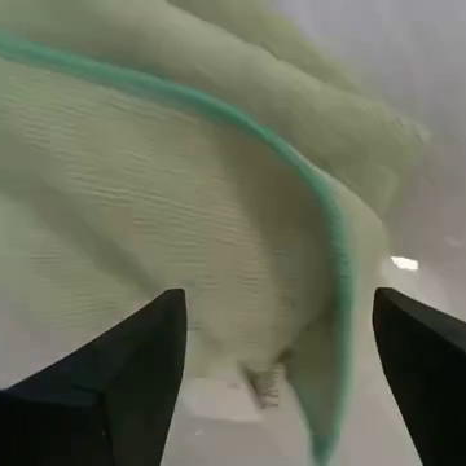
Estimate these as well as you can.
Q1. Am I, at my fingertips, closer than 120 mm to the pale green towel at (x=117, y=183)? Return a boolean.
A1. True

